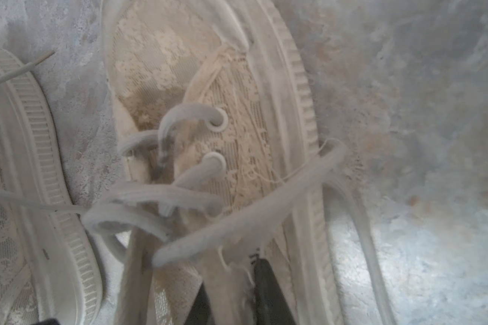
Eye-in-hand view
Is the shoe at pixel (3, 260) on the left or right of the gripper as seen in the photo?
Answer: To bring the tool in line with the shoe at pixel (3, 260), nudge it left.
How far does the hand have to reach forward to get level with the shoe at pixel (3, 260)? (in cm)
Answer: The fingertips would draw level with the shoe at pixel (3, 260) after a forward move of 5.0 centimeters.
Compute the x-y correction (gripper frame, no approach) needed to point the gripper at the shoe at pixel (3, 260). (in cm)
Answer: The in-plane displacement from the gripper axis to the shoe at pixel (3, 260) amounts to 15.9 centimeters left and 6.3 centimeters down.
